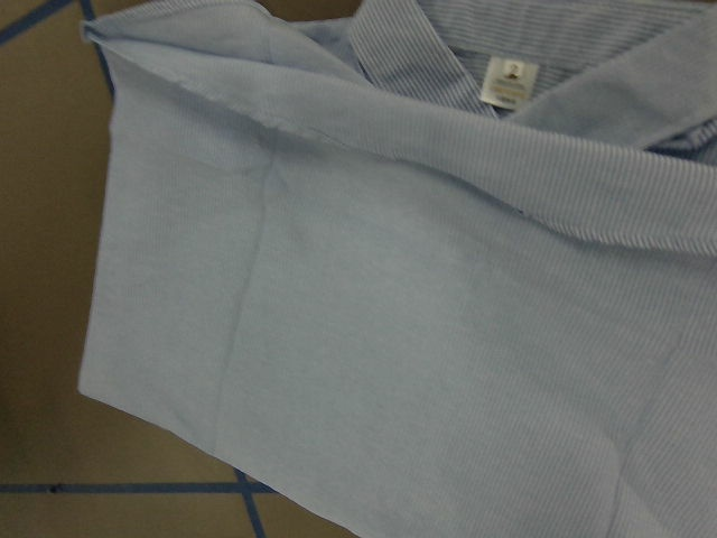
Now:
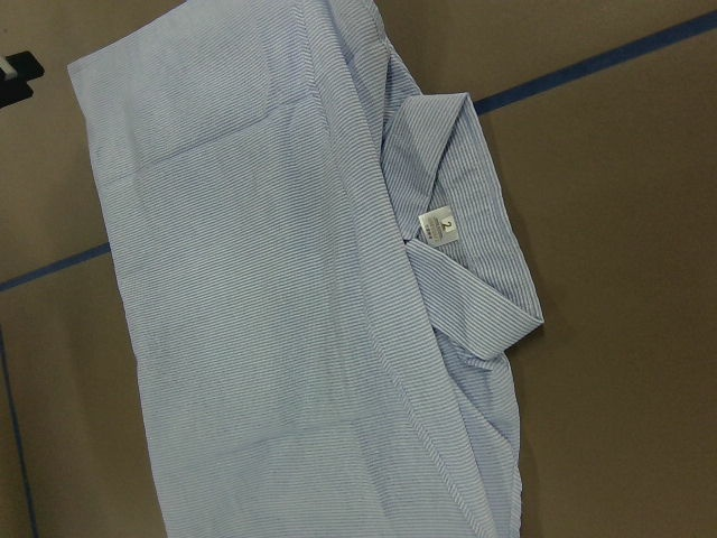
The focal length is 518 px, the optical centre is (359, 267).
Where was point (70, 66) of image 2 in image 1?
out of view
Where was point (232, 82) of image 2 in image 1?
out of view
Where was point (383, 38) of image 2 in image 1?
out of view
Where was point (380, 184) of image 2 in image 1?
out of view
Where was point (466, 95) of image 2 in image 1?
out of view
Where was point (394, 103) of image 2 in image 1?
out of view
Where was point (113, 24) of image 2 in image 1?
out of view
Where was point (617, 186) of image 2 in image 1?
out of view
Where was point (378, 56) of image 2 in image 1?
out of view
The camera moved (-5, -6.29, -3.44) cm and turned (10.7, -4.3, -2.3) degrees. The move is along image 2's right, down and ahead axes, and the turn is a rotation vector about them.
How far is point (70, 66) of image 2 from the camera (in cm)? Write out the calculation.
Same point in image 1: out of view, so can't triangulate
Estimated depth ≈ 54.7 cm
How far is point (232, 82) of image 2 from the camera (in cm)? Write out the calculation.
Same point in image 1: out of view, so can't triangulate
Estimated depth ≈ 45.0 cm
